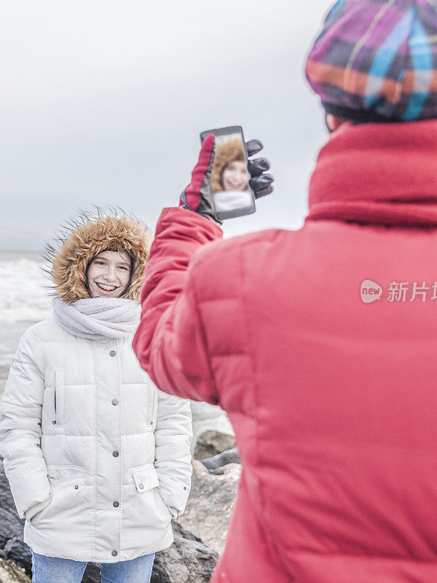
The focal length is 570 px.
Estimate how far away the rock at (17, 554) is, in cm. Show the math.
Edges: (9, 539), (29, 574)
Actual span ~ 25.9 cm
Span in the image = sqrt((29 - 9)**2 + (574 - 539)**2) = 40 px
Depth = focal length * actual span / span in the image = 570 * 25.9 / 40 = 369.1 cm
